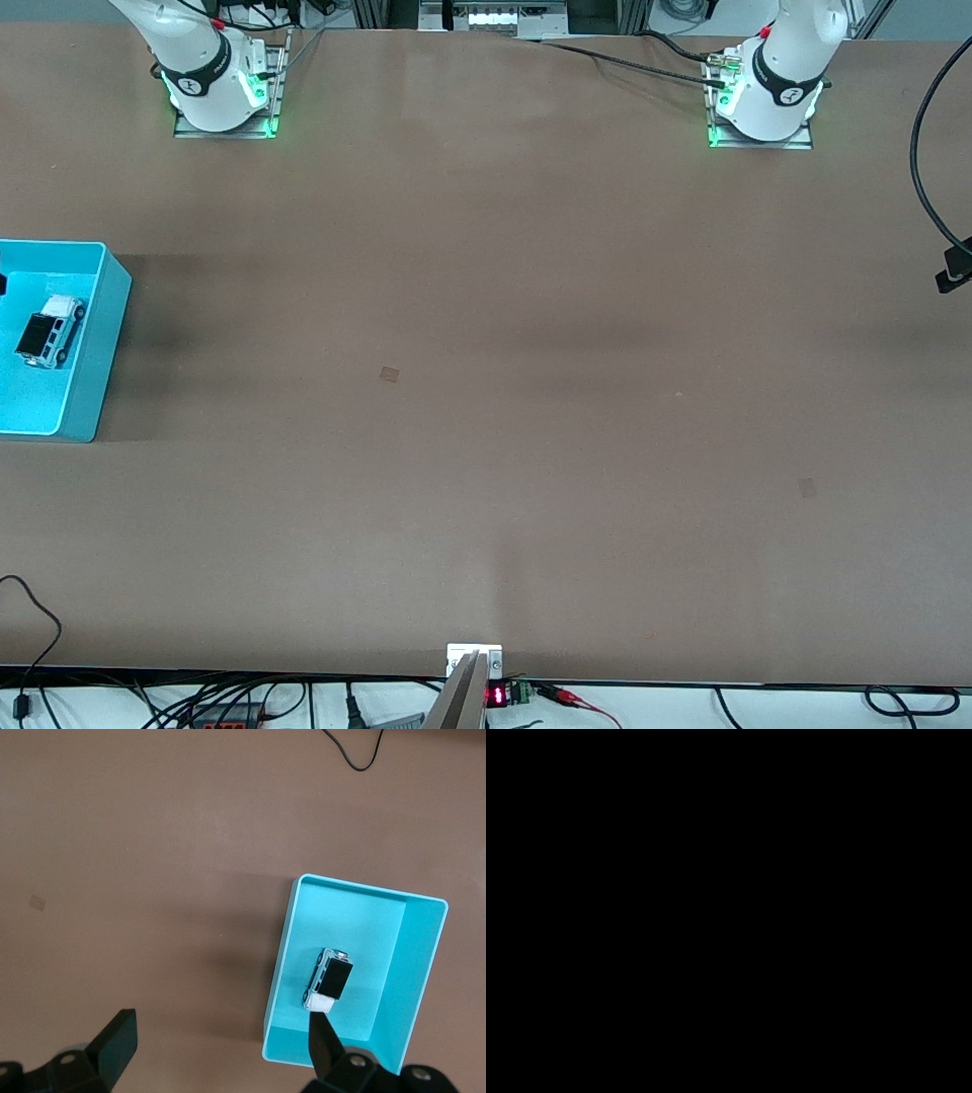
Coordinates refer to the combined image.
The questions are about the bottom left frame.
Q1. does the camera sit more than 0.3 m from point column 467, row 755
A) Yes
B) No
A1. A)

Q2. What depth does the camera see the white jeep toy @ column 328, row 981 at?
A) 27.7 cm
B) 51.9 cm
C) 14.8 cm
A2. B)

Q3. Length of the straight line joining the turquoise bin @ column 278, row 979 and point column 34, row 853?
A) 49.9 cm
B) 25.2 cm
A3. A)

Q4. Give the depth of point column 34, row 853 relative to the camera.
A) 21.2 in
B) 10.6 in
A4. A)

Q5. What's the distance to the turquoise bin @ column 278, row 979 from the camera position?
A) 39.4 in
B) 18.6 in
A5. B)

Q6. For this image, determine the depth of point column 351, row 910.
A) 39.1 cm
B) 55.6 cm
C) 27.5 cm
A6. B)

